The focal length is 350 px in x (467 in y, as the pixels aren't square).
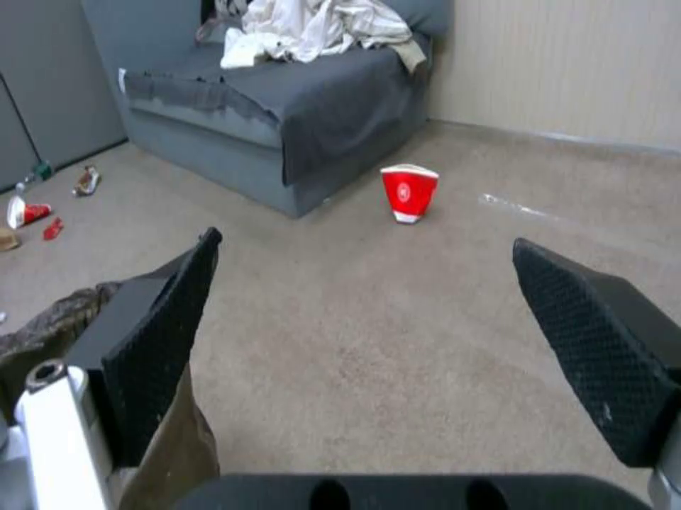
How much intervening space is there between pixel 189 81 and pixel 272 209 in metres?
0.41

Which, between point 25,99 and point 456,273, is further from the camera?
point 25,99

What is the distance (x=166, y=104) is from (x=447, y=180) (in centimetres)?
103.5

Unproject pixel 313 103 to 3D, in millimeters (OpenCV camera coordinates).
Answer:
(-74, -299, 895)

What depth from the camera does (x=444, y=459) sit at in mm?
488

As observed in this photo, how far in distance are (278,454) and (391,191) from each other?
1.924ft

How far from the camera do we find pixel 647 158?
0.99 metres

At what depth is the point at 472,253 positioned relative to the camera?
2.637 ft

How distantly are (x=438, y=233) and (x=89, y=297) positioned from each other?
726 mm

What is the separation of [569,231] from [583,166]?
315 millimetres

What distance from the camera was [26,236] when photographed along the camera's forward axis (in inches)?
48.38

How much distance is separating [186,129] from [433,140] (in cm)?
92.7

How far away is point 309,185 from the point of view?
1.00m

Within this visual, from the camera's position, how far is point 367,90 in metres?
1.03

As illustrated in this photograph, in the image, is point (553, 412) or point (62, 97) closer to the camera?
point (553, 412)

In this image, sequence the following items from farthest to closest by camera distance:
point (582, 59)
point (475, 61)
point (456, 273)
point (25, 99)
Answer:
point (25, 99), point (475, 61), point (582, 59), point (456, 273)

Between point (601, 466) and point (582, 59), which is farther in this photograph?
point (582, 59)

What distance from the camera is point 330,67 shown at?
1.01 meters

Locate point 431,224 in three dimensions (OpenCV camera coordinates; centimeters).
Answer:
(23.5, -6.4, 90.9)

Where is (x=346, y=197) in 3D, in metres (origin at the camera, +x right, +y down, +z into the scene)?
(0.015, -0.138, 1.077)

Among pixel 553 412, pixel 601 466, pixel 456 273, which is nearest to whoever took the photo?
pixel 601 466

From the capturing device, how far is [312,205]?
104.4cm

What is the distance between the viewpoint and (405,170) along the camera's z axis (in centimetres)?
90.4
